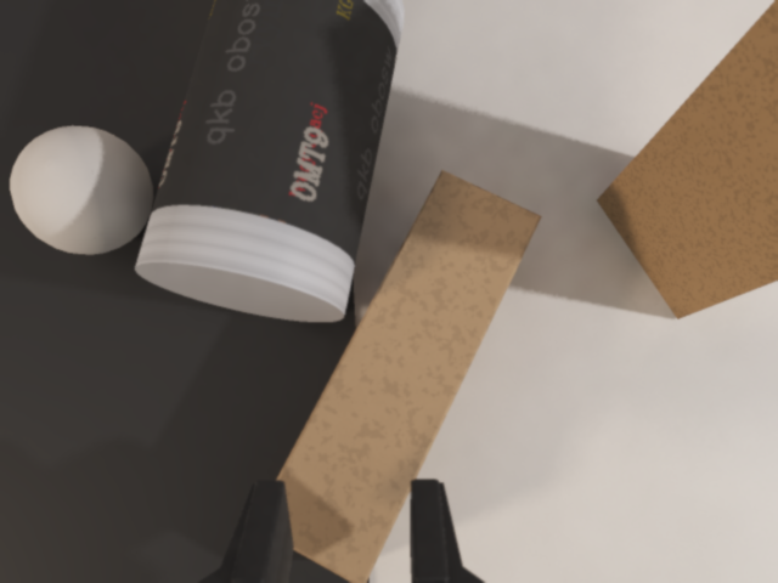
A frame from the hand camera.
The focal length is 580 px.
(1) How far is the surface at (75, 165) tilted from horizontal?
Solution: 22°.
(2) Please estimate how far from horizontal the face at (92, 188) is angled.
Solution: 38°.
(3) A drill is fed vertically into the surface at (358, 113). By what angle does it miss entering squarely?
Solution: 55°.
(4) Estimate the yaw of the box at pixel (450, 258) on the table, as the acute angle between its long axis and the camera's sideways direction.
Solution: 63°.
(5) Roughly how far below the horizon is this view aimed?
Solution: 76°.
